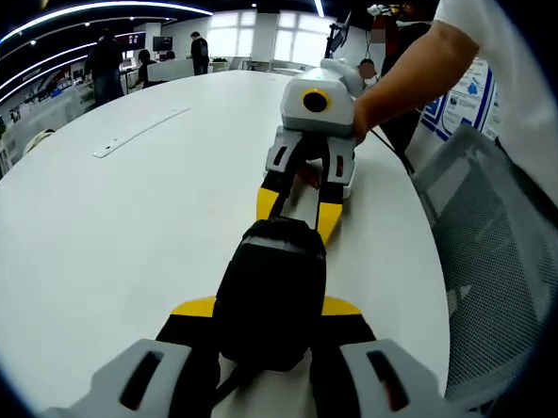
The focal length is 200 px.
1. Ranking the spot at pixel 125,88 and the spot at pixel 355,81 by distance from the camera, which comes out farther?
the spot at pixel 125,88
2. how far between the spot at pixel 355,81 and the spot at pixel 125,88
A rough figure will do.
3653 mm
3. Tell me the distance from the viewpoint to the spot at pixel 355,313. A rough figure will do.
88 mm
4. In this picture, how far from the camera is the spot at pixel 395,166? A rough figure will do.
382 mm
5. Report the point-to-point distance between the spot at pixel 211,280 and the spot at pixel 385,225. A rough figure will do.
216 mm
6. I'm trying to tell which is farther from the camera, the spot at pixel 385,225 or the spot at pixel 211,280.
the spot at pixel 385,225
